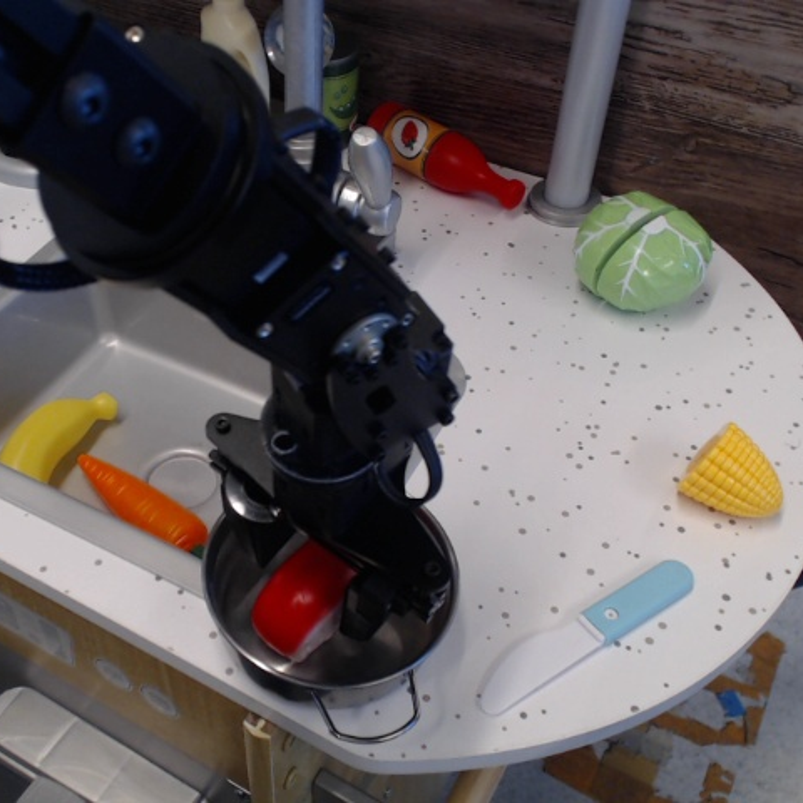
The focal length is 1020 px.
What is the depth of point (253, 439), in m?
0.36
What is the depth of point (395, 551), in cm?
33.9
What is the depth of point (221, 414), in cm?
36.9
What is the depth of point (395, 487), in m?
0.35
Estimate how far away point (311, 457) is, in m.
0.30
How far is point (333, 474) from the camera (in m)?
0.30
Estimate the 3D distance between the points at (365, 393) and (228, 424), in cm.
11.2
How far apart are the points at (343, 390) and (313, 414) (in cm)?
2.4
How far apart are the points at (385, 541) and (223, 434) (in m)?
0.07
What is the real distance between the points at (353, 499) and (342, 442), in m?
0.04
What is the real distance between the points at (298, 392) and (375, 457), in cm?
3.2
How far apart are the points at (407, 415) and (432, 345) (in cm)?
2.1
